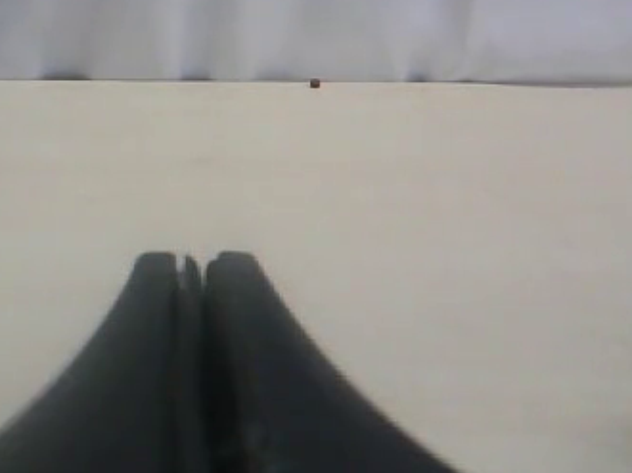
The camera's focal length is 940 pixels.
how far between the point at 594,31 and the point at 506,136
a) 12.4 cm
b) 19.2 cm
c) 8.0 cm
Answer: a)
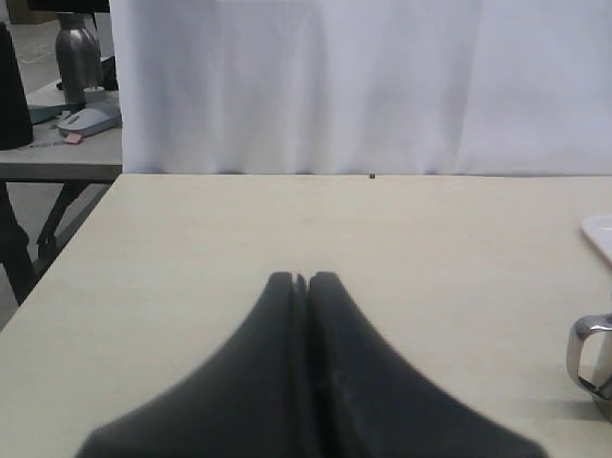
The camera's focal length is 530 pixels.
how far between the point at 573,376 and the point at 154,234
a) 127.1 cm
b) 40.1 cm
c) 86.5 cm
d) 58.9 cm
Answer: b)
